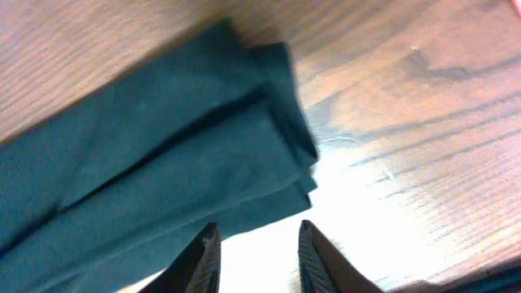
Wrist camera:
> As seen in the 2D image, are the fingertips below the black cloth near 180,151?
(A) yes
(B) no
A
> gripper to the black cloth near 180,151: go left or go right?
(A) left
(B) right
A
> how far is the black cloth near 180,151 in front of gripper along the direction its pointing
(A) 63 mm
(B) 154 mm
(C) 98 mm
C
